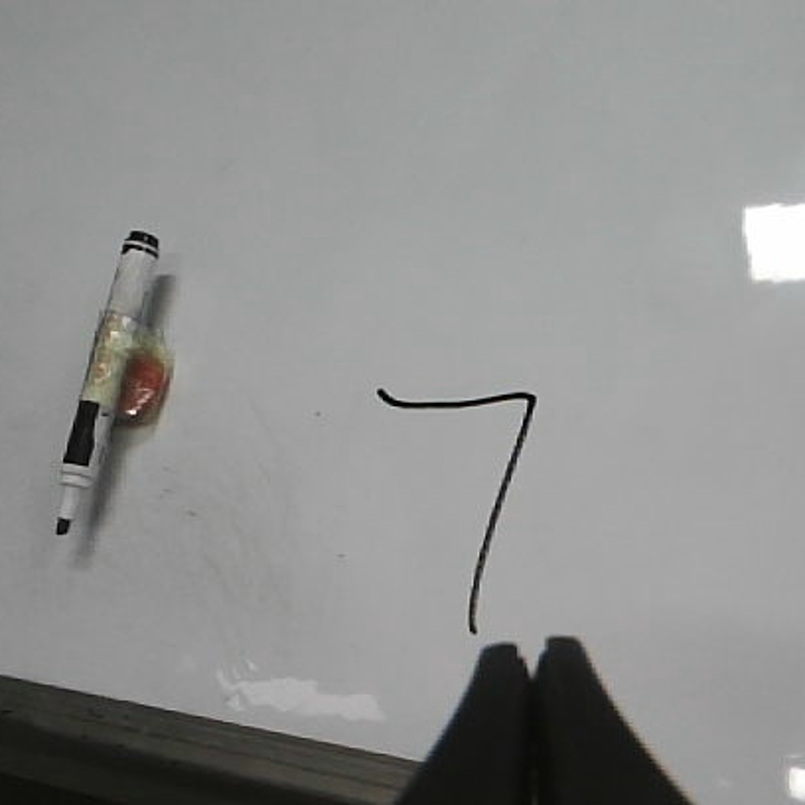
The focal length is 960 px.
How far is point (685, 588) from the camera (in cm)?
32.6
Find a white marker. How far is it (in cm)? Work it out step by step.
Position in the image: (113, 340)
Edge pixels: (63, 533), (142, 233)
Size in pixels = √((142 − 63)² + (533 − 233)²) = 310 px
Actual size ≈ 13.4 cm
Distance from the camera = focal length × actual size / size in pixels = 960 × 13.4 / 310 = 41.5 cm
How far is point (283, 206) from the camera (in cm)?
43.7
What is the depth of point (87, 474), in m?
0.41
